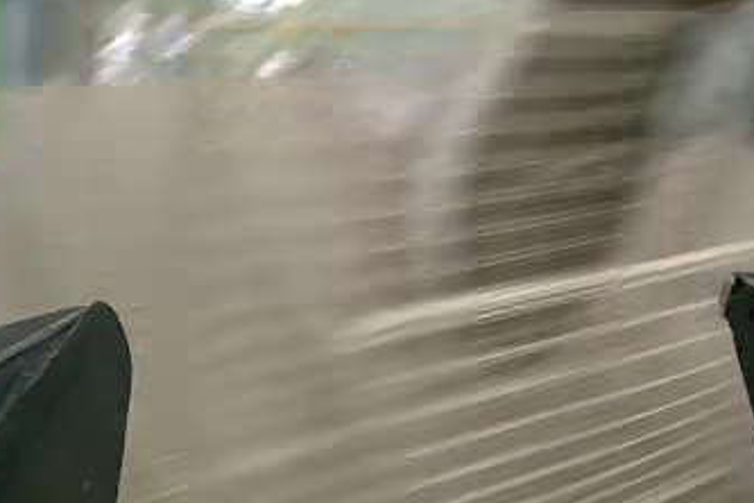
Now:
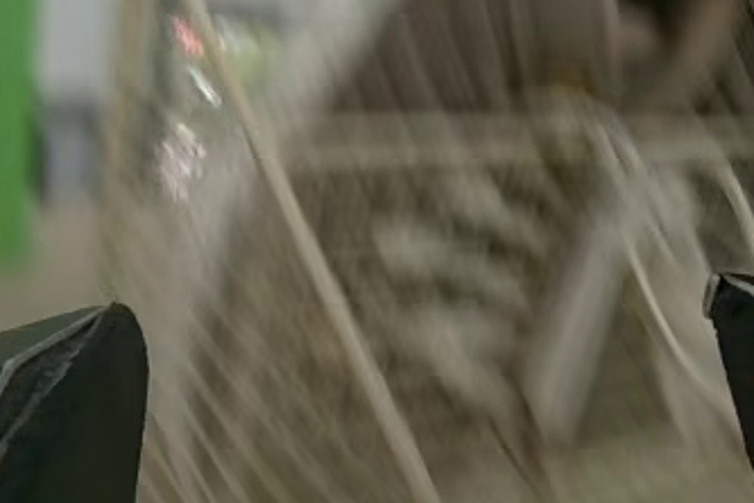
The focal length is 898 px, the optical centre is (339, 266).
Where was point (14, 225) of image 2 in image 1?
out of view
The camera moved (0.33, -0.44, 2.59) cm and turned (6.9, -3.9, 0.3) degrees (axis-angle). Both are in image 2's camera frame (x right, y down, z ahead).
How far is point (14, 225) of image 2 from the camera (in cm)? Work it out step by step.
Same point in image 1: out of view, so can't triangulate
Depth by eye ≈ 44.6 cm
